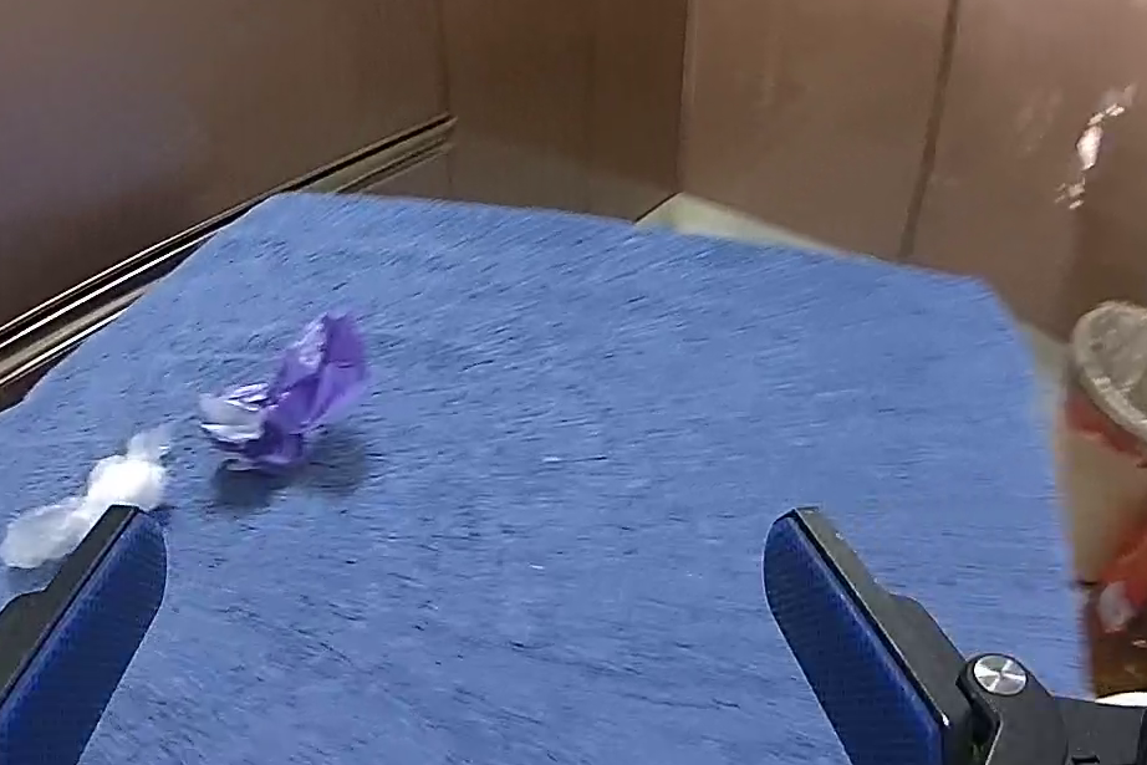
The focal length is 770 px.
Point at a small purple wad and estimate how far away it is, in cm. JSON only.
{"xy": [266, 427], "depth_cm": 34.7}
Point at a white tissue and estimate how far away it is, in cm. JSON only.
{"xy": [45, 534], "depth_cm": 30.9}
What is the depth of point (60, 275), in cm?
56.8
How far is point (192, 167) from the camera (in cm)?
63.5
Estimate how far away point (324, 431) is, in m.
0.391
